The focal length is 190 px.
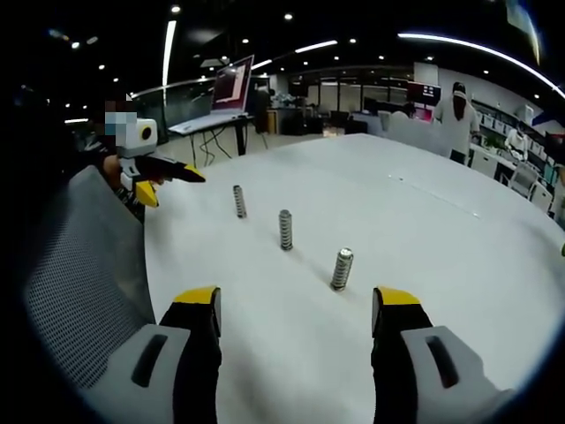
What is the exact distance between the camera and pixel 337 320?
158 mm

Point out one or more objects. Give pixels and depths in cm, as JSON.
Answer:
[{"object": "coiled spring", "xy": [342, 268], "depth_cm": 17.2}]

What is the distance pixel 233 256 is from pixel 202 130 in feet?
1.584

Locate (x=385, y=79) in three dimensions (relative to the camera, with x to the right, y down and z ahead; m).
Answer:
(2.320, -3.143, 3.290)

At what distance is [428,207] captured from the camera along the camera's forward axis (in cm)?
32.6

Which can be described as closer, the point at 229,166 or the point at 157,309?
the point at 157,309

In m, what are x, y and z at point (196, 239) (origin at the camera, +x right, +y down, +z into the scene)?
(-0.151, 0.051, 0.272)

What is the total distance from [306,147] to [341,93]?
466.7cm

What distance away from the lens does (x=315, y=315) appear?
0.164m

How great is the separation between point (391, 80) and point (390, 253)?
4.872m

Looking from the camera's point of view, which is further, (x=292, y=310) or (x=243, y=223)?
(x=243, y=223)

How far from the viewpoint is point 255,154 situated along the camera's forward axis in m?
0.688

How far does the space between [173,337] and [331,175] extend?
1.549ft

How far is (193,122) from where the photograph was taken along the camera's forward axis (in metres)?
0.667

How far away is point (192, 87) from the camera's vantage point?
3999 millimetres

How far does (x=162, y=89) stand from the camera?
361.1 centimetres

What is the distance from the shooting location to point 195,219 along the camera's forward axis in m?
0.321

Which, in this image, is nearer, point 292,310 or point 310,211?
point 292,310
